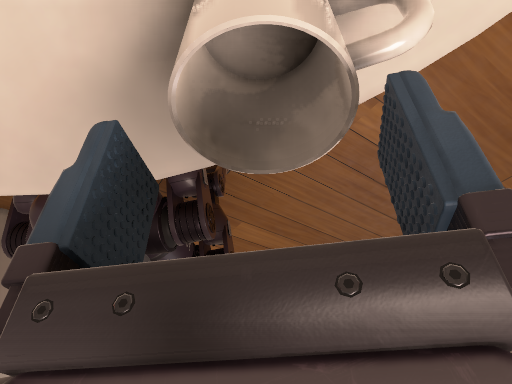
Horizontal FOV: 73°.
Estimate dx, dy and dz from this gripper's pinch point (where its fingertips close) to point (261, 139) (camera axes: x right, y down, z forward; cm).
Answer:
(0.3, -0.8, 5.5)

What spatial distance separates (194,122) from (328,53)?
78mm

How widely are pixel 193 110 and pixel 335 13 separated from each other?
0.085 metres

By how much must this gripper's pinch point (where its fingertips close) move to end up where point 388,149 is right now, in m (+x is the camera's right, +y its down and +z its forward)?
(0.046, 0.005, -0.011)

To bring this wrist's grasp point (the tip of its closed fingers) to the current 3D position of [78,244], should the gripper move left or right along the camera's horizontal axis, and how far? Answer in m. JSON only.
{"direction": "left", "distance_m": 0.047}

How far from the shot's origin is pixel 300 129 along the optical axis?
0.180 meters

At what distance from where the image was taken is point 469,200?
0.241 ft

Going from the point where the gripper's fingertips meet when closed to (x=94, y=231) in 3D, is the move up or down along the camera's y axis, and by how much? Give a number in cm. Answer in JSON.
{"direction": "down", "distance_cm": 3.2}

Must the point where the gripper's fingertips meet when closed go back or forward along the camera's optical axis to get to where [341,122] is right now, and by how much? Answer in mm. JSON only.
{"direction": "forward", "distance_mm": 23}

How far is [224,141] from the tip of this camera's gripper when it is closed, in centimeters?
4.9

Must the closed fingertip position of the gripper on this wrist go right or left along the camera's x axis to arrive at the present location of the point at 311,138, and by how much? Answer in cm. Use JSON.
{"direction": "right", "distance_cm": 2.8}

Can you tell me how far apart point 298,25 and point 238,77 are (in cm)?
10.4

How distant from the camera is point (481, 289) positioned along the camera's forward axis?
5.7cm

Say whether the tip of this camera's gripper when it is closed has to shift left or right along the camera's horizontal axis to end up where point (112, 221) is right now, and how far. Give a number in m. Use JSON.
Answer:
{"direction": "left", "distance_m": 0.046}

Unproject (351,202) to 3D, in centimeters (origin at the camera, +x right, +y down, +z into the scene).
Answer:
(43.4, 4.8, 157.1)

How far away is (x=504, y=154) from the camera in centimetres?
134.1

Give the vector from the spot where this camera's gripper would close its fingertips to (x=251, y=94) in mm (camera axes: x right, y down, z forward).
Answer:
(-2, -39, 79)

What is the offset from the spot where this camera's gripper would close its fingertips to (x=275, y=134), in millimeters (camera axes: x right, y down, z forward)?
(11, -11, 56)

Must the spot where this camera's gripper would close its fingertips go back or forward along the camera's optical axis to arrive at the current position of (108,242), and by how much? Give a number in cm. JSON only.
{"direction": "back", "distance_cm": 2.3}

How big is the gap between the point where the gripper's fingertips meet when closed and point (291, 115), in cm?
6.8
